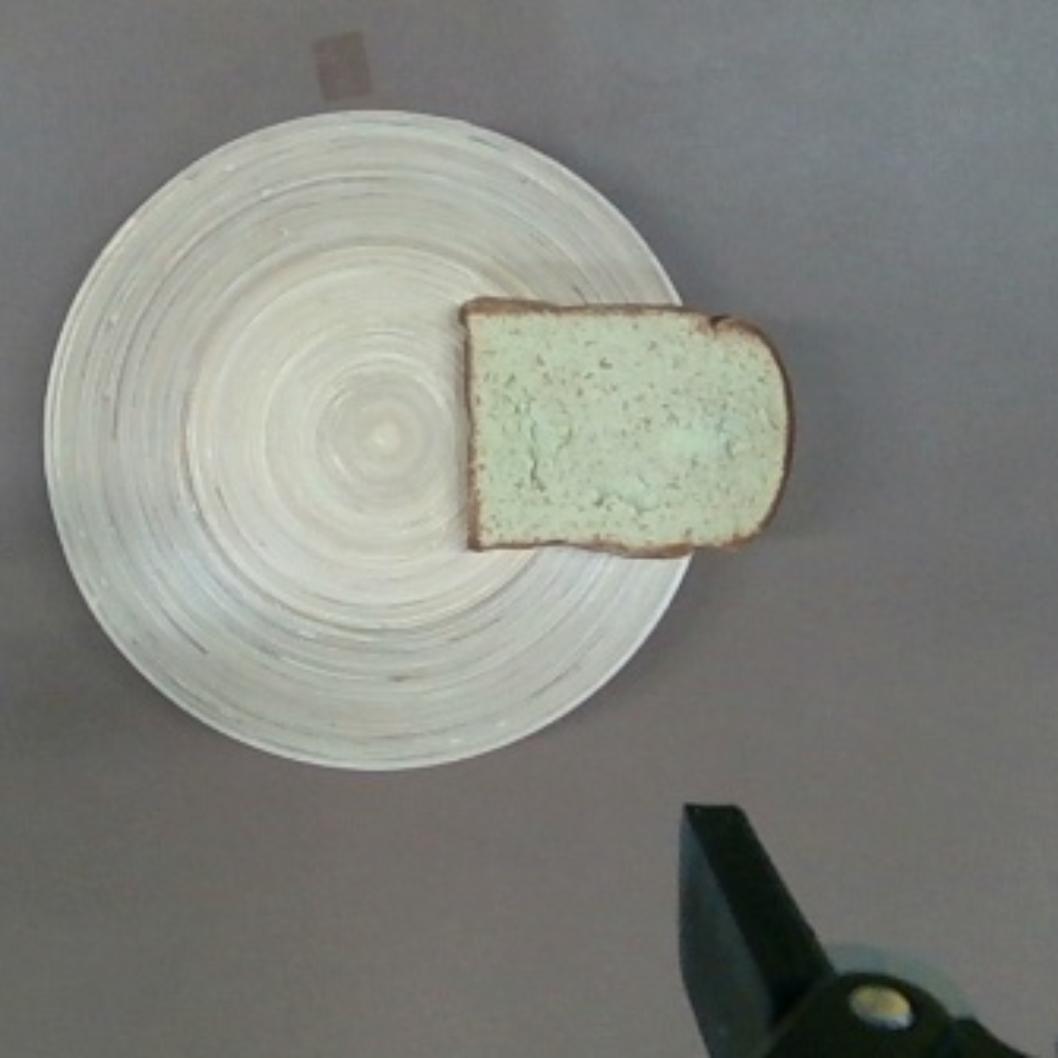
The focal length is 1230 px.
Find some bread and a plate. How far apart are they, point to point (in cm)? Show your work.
Bread: pixel (626, 421), depth ≈ 53.5 cm
Plate: pixel (254, 386), depth ≈ 58.1 cm
Gap across the image ≈ 16.9 cm
Depth gap = 58.1 − 53.5 = 4.6 cm
Straight-line distance = √(gap across the image² + depth gap²) = √(16.9² + 4.6²) = 17.5 cm
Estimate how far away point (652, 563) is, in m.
0.56
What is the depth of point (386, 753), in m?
0.58
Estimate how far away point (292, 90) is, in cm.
58.1
